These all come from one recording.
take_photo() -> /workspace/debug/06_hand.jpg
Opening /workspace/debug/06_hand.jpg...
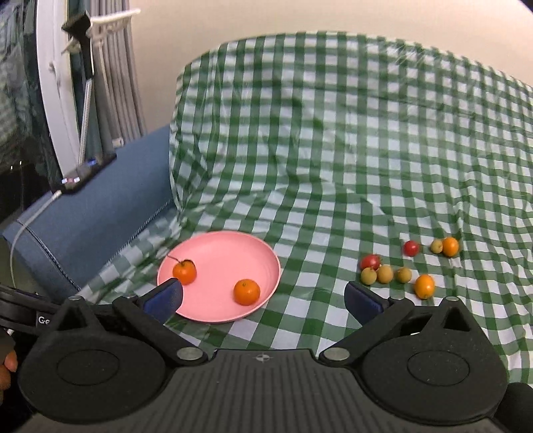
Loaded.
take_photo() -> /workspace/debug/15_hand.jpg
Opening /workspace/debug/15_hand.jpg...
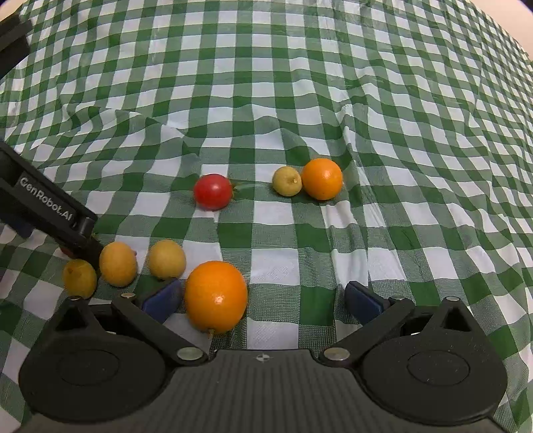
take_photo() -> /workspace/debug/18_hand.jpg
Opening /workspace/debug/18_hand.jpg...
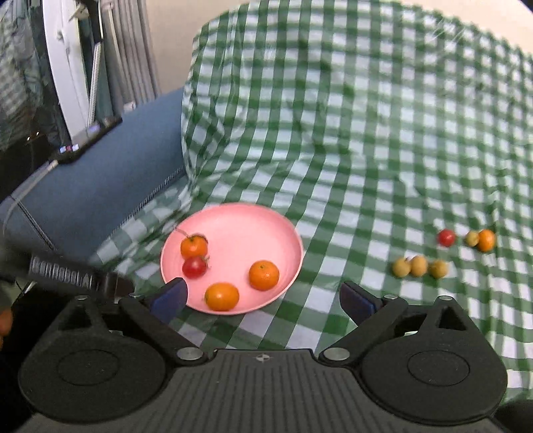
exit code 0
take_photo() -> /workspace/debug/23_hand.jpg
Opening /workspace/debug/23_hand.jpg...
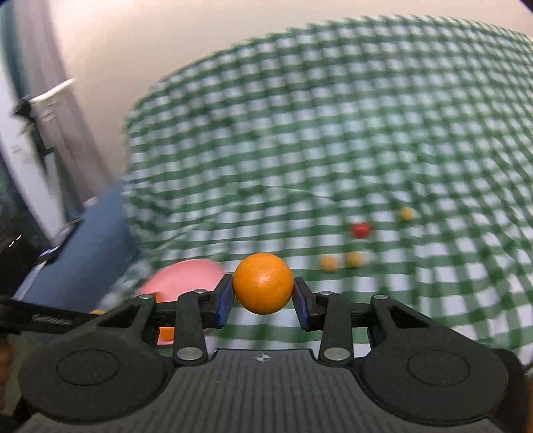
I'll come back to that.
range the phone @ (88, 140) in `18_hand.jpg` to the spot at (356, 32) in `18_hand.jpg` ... 25 inches.
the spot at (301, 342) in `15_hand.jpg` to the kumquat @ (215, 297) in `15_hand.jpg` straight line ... 2 inches.
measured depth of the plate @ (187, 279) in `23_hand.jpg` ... 18 inches.
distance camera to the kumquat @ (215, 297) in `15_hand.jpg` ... 5 inches.
